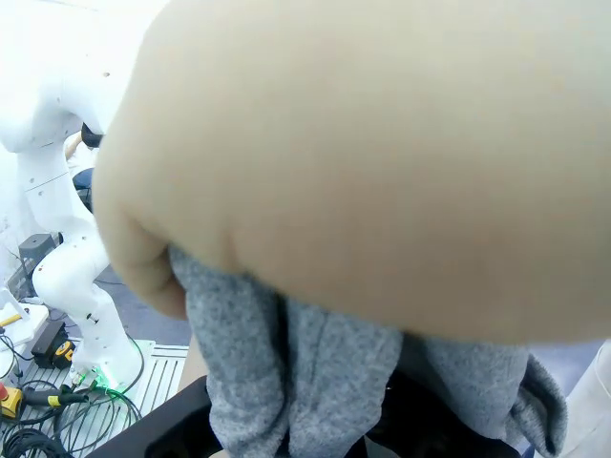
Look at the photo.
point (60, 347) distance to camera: 79 centimeters
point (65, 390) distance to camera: 62 centimeters
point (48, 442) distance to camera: 52 centimeters
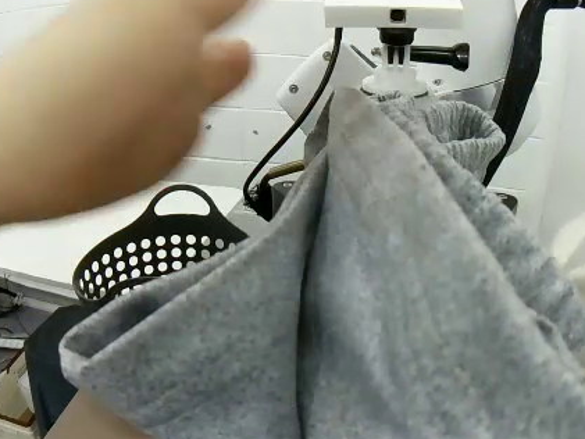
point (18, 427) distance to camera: 138 centimeters
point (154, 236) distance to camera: 73 centimeters
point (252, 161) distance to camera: 170 centimeters
